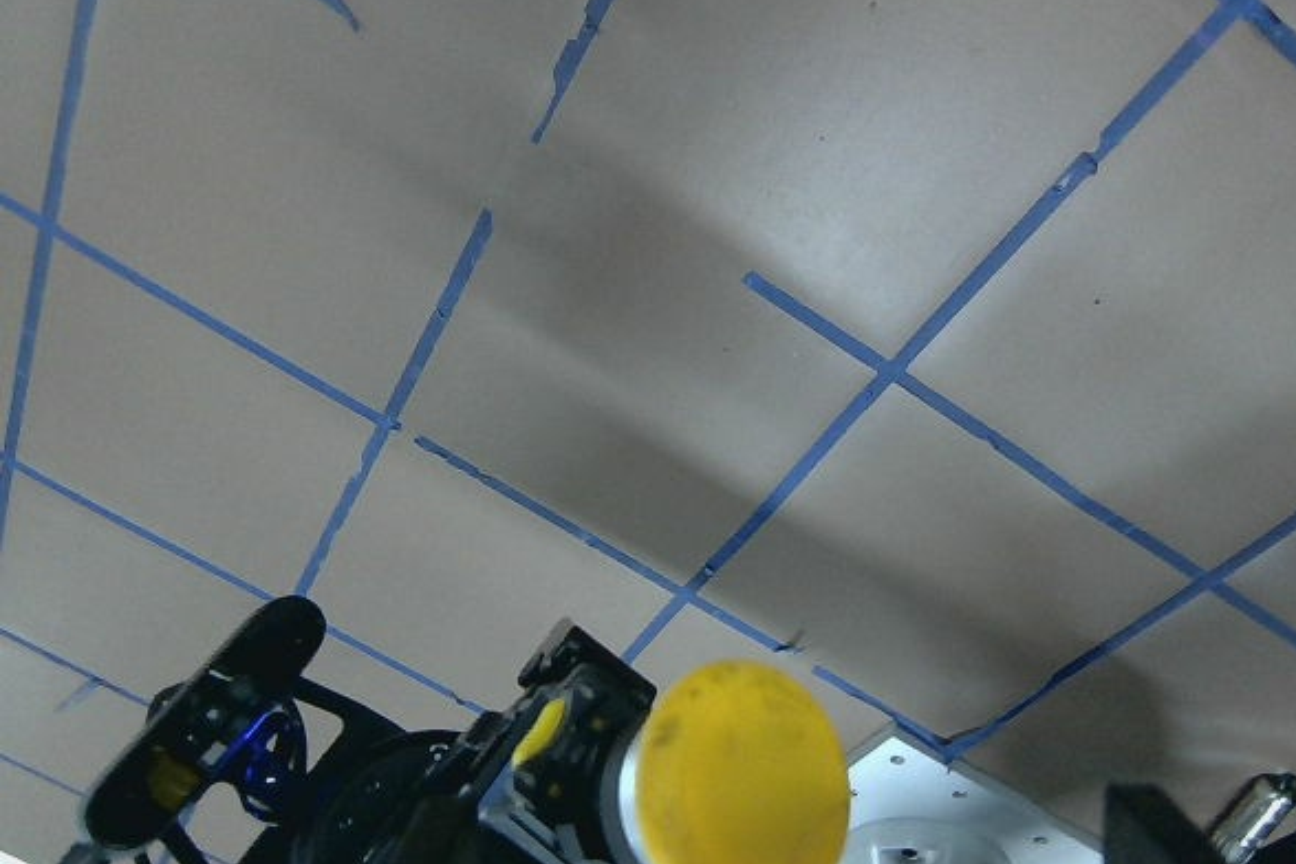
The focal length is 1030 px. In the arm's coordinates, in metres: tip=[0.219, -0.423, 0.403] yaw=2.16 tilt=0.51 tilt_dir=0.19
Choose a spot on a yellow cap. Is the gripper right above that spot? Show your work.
Yellow cap: at (741, 765)
Where the gripper would land: (910, 99)
Error right in the image ≈ -0.009 m
Error up in the image ≈ -0.007 m
Image right, in the arm's axes = (cos(yaw), sin(yaw)) = (cos(2.16), sin(2.16)) = (-0.556, 0.831)
Image up, in the arm's axes = (-sin(yaw), cos(yaw)) = (-0.831, -0.556)
Move = error right * image right + error up * image up = -0.009 * (-0.556, 0.831) + (-0.007) * (-0.831, -0.556) = (0.011, -0.004) m
New position = tip + move = (0.219, -0.423) + (0.011, -0.004) = (0.230, -0.427) m
Length of the move = sqrt(0.011^2 + (-0.004)^2) = 0.012 m
Lined up (within 0.02 m)? 0.012 < 0.02, so yes
